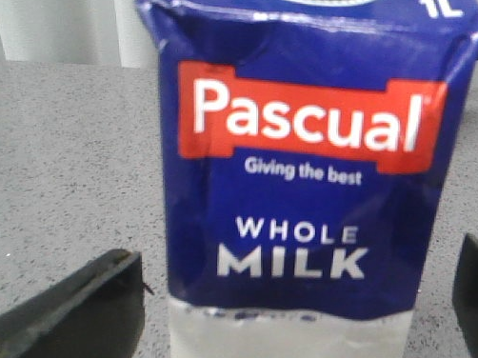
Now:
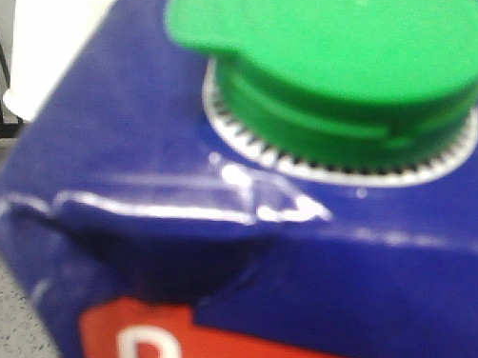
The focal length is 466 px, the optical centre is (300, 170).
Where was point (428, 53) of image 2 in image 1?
out of view
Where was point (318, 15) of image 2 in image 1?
out of view
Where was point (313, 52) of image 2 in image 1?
out of view
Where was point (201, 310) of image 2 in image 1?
moved
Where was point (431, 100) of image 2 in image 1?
out of view
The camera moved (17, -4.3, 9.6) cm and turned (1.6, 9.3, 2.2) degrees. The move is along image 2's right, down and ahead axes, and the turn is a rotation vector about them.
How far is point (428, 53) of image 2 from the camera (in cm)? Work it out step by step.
In image 1: out of view, so can't triangulate
Estimated depth ≈ 7.2 cm
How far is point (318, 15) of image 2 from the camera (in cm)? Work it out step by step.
In image 1: out of view, so can't triangulate
Estimated depth ≈ 7.5 cm
